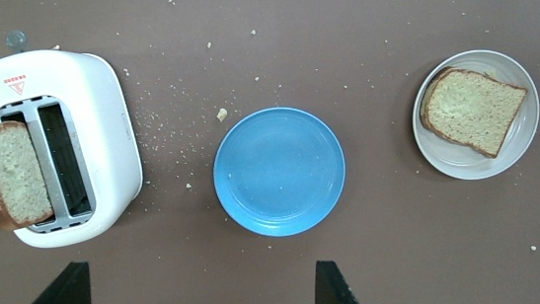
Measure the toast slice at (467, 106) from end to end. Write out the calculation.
True span ≈ 13.9 cm
Edge pixels: (427, 90), (511, 124)
Span in the image = √((511 − 427)² + (124 − 90)²) = 91 px
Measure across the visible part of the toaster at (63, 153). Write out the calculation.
True span ≈ 21.5 cm
Edge pixels: (29, 51), (91, 237)
Span in the image = √((91 − 29)² + (237 − 51)²) = 196 px
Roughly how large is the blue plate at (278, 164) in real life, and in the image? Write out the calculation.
True span ≈ 19.7 cm
Edge pixels: (214, 171), (345, 171)
Span in the image = 345 − 214 = 131 px
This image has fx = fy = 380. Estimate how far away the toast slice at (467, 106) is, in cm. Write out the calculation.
Distance = focal length × true span / span in the image = 380 × 13.9 / 91 = 58.0 cm
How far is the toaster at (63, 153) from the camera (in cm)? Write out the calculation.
Distance = focal length × true span / span in the image = 380 × 21.5 / 196 = 41.7 cm
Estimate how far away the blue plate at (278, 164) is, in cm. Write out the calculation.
Distance = focal length × true span / span in the image = 380 × 19.7 / 131 = 57.1 cm
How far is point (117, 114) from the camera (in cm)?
50.9
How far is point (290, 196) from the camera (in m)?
0.594
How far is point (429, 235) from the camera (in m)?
0.617
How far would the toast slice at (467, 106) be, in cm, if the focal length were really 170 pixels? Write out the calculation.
Distance = focal length × true span / span in the image = 170 × 13.9 / 91 = 26.0 cm
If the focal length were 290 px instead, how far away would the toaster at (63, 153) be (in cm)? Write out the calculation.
Distance = focal length × true span / span in the image = 290 × 21.5 / 196 = 31.8 cm
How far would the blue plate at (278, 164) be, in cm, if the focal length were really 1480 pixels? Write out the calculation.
Distance = focal length × true span / span in the image = 1480 × 19.7 / 131 = 222.6 cm
